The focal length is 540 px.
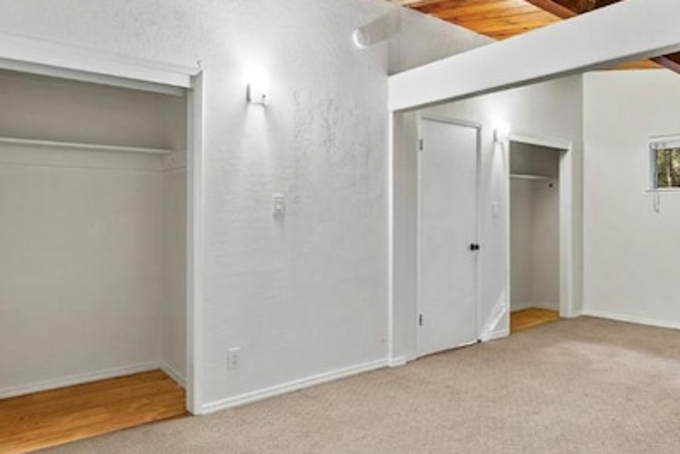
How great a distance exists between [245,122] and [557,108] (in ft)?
13.3

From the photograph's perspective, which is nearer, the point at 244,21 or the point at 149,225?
the point at 244,21

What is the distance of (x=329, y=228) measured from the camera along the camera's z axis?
12.8 feet

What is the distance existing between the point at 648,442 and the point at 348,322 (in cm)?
202

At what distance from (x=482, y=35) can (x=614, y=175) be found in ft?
8.14

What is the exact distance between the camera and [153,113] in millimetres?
4340

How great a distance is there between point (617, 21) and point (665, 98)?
146 inches

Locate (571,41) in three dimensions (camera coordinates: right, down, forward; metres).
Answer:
(1.25, -0.99, 2.85)

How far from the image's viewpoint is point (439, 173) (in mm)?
4684

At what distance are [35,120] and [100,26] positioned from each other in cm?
131

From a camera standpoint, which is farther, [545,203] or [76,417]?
[545,203]

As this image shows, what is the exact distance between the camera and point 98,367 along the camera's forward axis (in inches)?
162

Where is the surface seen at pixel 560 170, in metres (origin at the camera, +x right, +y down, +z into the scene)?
(2.63, -0.67, 6.31)

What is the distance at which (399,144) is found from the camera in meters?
4.29

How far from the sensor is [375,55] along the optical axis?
4.13 meters

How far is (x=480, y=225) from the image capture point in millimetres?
5069

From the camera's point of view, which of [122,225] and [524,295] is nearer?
[122,225]

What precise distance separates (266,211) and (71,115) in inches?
66.4

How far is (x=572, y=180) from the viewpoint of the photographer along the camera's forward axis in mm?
6264

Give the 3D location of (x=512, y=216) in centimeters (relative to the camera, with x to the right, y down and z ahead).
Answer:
(222, -13, 685)

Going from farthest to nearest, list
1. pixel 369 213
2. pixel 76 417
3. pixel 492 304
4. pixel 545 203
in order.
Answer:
pixel 545 203
pixel 492 304
pixel 369 213
pixel 76 417

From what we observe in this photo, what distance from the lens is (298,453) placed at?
9.08ft

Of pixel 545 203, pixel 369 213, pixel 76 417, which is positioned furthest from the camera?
pixel 545 203
